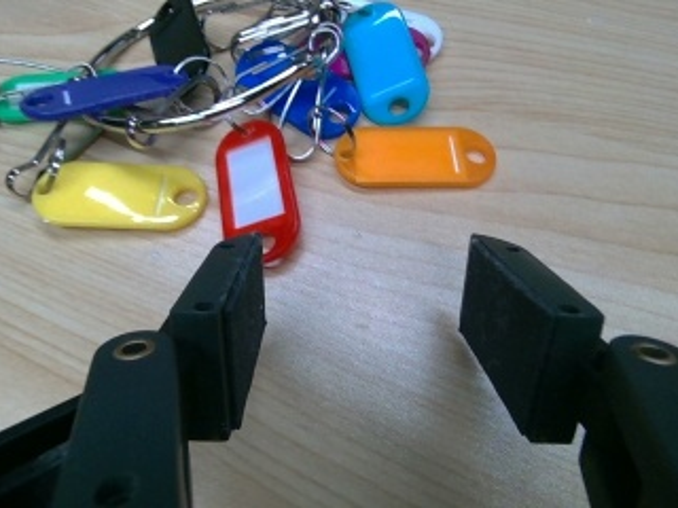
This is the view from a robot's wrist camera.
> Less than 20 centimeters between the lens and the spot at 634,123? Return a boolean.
true
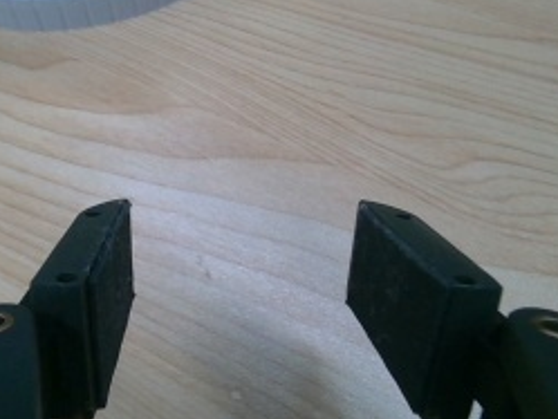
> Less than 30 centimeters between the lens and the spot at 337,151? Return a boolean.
true
